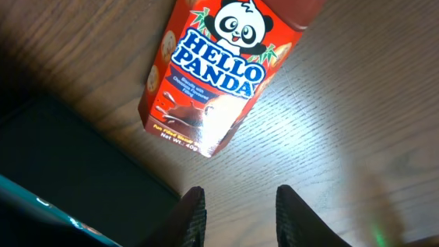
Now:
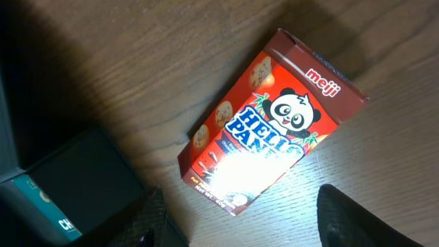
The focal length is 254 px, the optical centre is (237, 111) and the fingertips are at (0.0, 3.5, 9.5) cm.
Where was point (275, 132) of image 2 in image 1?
[228, 54]
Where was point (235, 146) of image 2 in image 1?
[188, 80]
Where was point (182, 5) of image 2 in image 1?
out of view
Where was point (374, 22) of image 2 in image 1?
out of view
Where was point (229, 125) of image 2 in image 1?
[175, 56]
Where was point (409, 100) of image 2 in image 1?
out of view
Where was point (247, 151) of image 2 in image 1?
[203, 82]
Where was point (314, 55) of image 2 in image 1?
out of view
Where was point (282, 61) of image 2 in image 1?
out of view
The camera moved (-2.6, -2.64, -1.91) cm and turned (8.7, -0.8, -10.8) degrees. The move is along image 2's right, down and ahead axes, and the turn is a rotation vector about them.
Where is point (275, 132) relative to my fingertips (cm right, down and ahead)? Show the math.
Match in image 1: (228, 54)
Lens distortion: small
Without the rotation = (228, 54) rotated by (-8.7, 0.8, 10.8) degrees = (239, 93)
Parallax in y = 93 - 132 = -39 px
Pixels from centre = 93 - 111 = -18 px
Depth = (focal length * move down - pixels from centre * move ahead) / parallax = (254 * (-2.64) - (-18) * (-1.91)) / (-39) = (-670.56 - 34.38) / (-39) = -704.94 / (-39) = 18.1 cm
Right of the camera = (x - centre x) * depth / focal length = (275 - 237) * 18.1 / 254 = 2.7 cm
Down from the camera = (y - centre y) * depth / focal length = (132 - 111) * 18.1 / 254 = 1.5 cm
Offset = (right, down, depth) - fingertips = (2.7, 1.5, 18.1) - (0.0, 3.5, 9.5) = (2.7, -2.0, 8.6) cm
Would closing now pinch that exact spot? no
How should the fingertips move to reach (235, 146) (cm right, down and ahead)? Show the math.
Match in image 1: (188, 80)
Lens distortion: small
Without the rotation = (188, 80) rotated by (-8.7, 0.8, 10.8) degrees = (195, 110)
Parallax in x = 195 - 235 = -40 px
Pixels from centre = 195 - 237 = -42 px
Depth = (focal length * move right - pixels from centre * move ahead) / parallax = (254 * (-2.6) - (-42) * (-1.91)) / (-40) = (-660.4 - 80.22) / (-40) = -740.62 / (-40) = 18.5 cm
Right of the camera = (x - centre x) * depth / focal length = (235 - 237) * 18.5 / 254 = -0.1 cm
Down from the camera = (y - centre y) * depth / focal length = (146 - 111) * 18.5 / 254 = 2.5 cm
Offset = (right, down, depth) - fingertips = (-0.1, 2.5, 18.5) - (0.0, 3.5, 9.5) = (-0.1, -1.0, 9.0) cm
Would closing now pinch that exact spot? no
